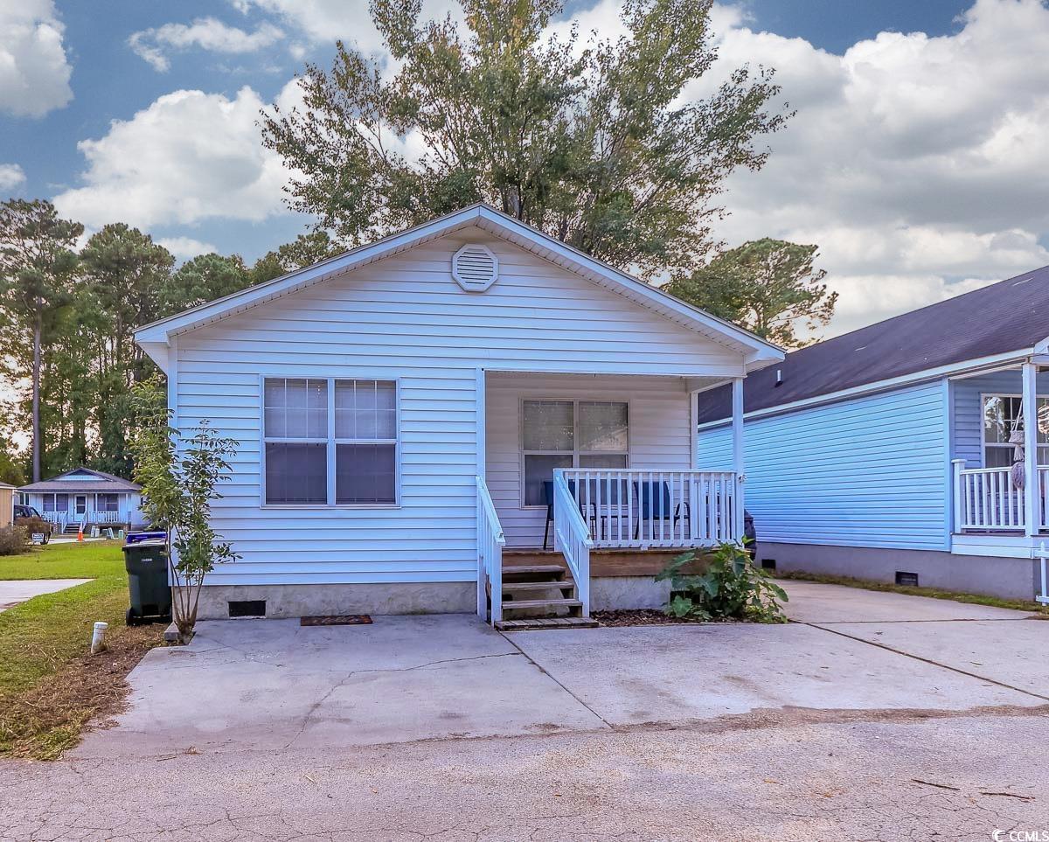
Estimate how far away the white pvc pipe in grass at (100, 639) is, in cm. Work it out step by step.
Edge pixels: (100, 621), (96, 653)
Actual size ≈ 28.4 cm
Size in pixels = √((100 - 96)² + (653 - 621)²) = 32 px
Focal length ≈ 820 px
Distance from the camera = focal length · actual size / size in pixels = 820 · 28.4 / 32 = 727.8 cm
